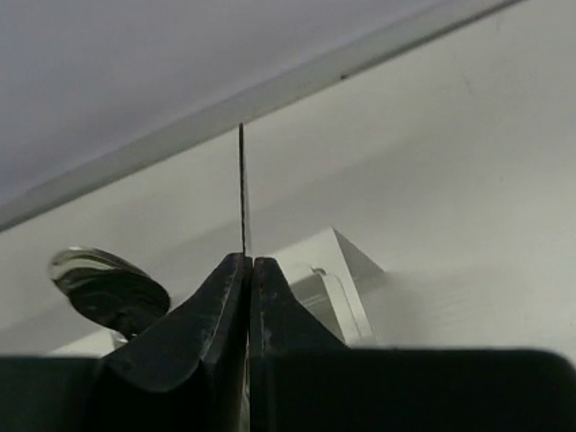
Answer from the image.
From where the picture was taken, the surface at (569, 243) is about 31 cm away.
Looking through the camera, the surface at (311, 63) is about 41 cm away.
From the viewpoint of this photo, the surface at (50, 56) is 35 cm away.
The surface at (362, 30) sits 39 cm from the camera.
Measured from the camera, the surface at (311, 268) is 22 cm away.
